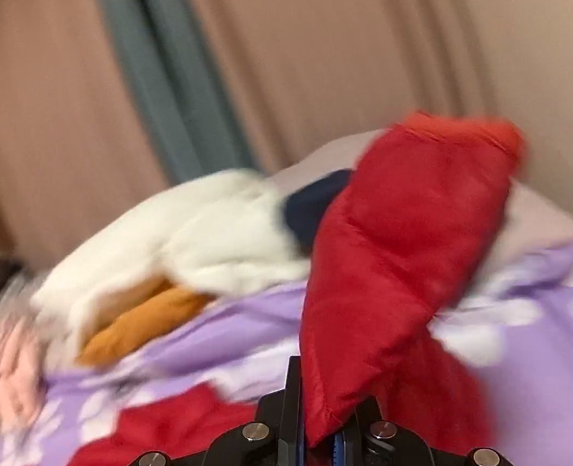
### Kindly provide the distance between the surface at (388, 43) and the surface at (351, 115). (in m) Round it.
Roughly 0.34 m in a straight line.

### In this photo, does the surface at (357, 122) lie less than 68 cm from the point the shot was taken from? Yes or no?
No

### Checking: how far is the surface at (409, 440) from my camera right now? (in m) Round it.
0.07 m, roughly.

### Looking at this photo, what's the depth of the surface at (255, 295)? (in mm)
Approximately 493 mm.

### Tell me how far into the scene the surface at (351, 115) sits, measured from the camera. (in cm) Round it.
I'd estimate 121 cm.

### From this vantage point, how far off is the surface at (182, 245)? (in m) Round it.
It's about 0.56 m away.

